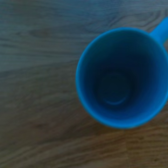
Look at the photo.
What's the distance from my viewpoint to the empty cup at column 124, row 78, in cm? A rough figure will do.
28cm
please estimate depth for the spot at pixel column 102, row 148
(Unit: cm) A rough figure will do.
27cm
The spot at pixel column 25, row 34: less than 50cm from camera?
yes
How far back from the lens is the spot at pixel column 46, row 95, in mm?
287mm
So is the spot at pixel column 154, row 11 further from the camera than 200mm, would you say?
yes
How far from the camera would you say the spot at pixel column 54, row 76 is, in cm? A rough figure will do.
29cm
